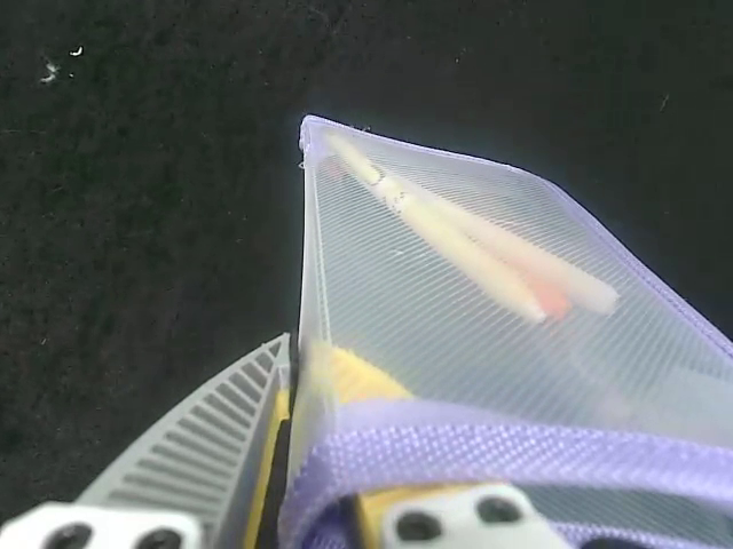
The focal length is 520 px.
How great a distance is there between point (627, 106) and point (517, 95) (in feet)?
0.22

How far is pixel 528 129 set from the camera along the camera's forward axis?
28.2cm

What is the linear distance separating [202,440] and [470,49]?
24.7 centimetres

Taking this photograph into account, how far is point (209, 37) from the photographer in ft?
0.83

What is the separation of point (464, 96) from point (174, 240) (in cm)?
16.6

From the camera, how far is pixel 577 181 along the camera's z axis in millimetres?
294

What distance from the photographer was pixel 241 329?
263 millimetres

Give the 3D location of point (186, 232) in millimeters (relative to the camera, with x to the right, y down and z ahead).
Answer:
(-82, -17, 256)

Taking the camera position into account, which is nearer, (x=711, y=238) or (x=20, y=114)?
(x=20, y=114)

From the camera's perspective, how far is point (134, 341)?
0.837ft

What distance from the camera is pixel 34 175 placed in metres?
0.24

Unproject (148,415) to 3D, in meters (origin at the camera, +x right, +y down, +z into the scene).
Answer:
(-0.101, 0.073, 0.258)

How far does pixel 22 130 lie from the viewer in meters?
0.24

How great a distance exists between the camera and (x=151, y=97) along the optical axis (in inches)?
9.86

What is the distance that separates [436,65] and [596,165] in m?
0.11
